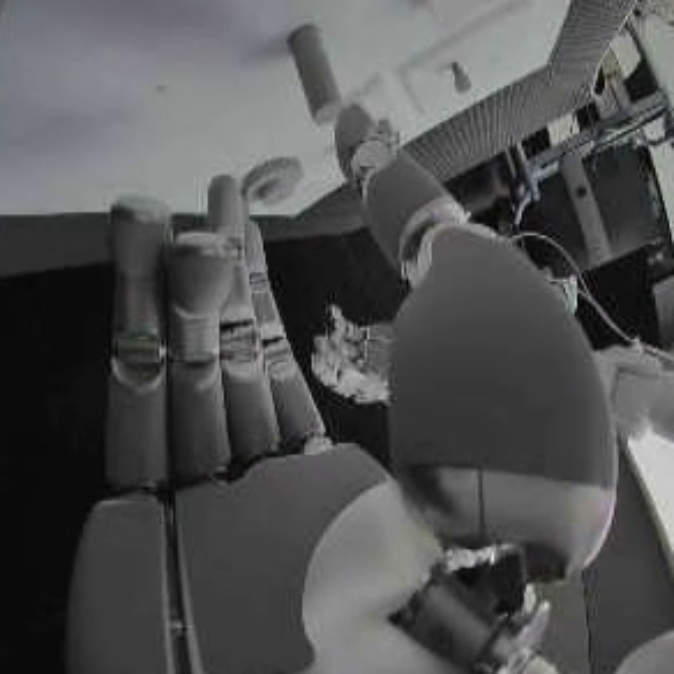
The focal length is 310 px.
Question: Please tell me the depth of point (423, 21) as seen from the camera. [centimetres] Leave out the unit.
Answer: 14.9

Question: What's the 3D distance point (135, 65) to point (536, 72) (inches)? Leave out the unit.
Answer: 16.5

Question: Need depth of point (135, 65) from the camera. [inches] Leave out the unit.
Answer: 3.6

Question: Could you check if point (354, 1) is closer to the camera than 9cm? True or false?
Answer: False

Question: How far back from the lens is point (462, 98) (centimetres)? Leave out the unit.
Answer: 27.5

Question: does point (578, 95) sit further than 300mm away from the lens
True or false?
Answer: True

